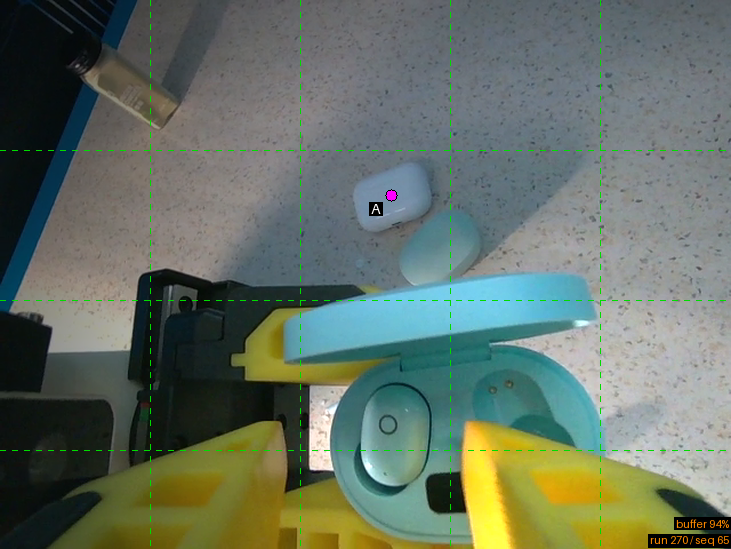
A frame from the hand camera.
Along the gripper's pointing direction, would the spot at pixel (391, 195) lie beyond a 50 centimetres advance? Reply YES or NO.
NO
